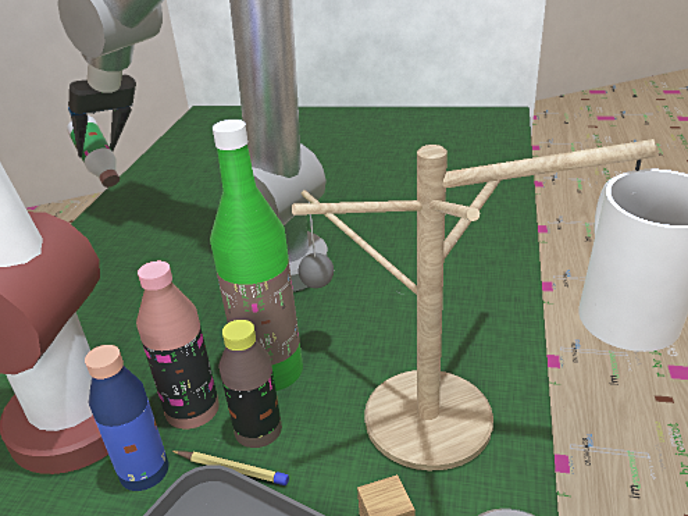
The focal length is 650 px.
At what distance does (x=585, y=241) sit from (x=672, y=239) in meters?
2.220

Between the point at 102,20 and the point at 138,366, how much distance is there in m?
0.432

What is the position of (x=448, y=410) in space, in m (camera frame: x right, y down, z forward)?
(0.107, 0.157, 0.670)

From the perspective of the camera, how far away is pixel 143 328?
62.1 centimetres

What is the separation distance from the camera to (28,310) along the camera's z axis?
0.541 meters

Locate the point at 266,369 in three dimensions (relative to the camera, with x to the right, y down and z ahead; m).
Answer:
(-0.075, 0.107, 0.620)

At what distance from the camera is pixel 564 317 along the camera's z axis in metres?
2.164

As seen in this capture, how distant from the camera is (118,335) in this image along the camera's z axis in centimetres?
82.8

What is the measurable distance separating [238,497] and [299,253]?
363 millimetres

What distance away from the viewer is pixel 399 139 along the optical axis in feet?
4.213

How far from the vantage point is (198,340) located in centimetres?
64.7

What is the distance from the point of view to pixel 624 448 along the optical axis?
1.710 meters

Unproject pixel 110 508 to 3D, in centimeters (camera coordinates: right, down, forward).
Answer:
(-22.3, 23.9, 61.0)

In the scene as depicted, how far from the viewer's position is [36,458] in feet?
2.069

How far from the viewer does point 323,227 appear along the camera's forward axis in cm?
102.3
